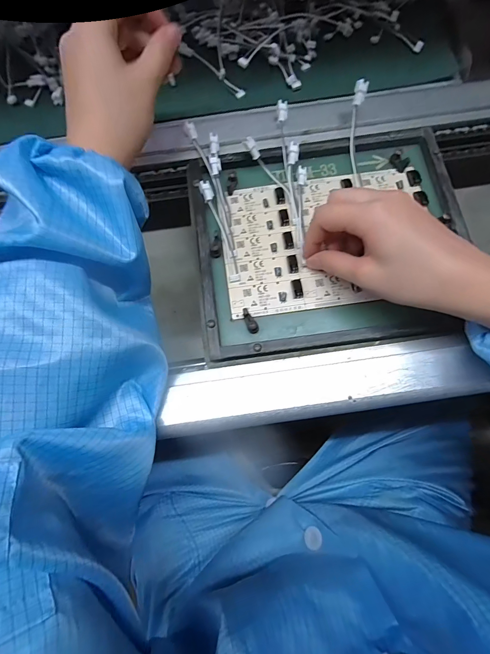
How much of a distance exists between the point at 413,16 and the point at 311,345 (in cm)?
39.0

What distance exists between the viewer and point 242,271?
284mm

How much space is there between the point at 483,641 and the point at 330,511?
15.8cm

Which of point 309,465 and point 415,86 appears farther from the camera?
point 309,465

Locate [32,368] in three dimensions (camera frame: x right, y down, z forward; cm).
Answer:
(-12.4, 2.4, 18.1)

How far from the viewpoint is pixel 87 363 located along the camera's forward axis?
0.20m

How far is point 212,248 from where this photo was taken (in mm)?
279

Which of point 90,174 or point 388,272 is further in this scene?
point 388,272

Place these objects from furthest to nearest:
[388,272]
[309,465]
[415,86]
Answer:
1. [309,465]
2. [415,86]
3. [388,272]

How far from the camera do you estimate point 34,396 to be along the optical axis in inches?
7.19

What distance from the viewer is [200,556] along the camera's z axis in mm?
400

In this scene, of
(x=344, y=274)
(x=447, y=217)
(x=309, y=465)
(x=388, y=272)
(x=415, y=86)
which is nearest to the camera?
(x=388, y=272)

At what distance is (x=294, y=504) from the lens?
0.34m

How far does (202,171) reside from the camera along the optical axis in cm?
30.2

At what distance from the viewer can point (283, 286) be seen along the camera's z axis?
278mm

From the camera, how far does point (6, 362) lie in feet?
0.58

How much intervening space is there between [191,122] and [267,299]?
192mm

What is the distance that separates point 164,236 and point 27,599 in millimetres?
362

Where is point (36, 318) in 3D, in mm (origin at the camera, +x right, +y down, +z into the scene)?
(-126, -5, 188)

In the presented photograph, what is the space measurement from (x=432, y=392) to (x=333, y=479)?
252mm

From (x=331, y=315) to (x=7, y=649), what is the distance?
0.882 feet

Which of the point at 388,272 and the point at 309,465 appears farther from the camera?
the point at 309,465

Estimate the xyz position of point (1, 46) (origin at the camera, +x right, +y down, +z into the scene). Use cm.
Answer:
(-26.3, -30.2, 33.6)
